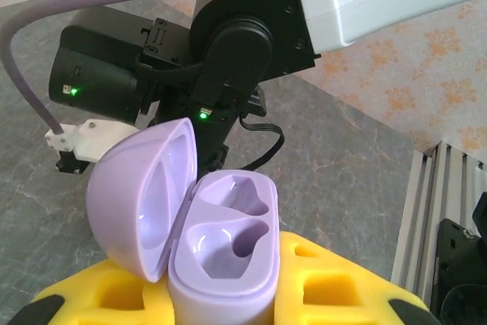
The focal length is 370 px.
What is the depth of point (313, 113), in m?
0.63
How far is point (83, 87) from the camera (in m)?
0.23
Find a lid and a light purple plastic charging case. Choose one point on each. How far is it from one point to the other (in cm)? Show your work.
Lid: at (142, 180), depth ~ 6.2 cm
Light purple plastic charging case: at (225, 255), depth ~ 7.3 cm
Offset across the image ~ 2.2 cm
Depth offset = 7.3 - 6.2 = 1.1 cm
Straight-line distance = sqrt(offset across the image**2 + depth offset**2) = sqrt(2.2**2 + 1.1**2) = 2.5 cm
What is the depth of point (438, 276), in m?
0.44
